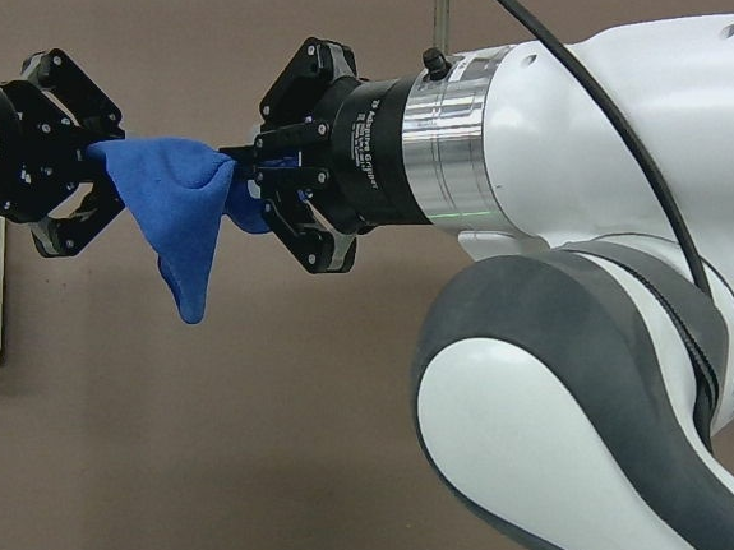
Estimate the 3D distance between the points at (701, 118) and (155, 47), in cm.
72.1
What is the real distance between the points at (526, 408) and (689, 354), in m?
0.07
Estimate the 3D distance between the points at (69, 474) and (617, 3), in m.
0.71
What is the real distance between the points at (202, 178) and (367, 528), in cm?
44.0
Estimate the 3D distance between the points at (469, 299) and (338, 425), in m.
0.57
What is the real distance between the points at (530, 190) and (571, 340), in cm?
11.2
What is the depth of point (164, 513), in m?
0.84
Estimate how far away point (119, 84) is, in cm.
87.1
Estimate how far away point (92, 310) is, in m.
0.84
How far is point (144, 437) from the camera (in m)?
0.84
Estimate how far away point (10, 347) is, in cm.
84.0
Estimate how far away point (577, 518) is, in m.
0.28
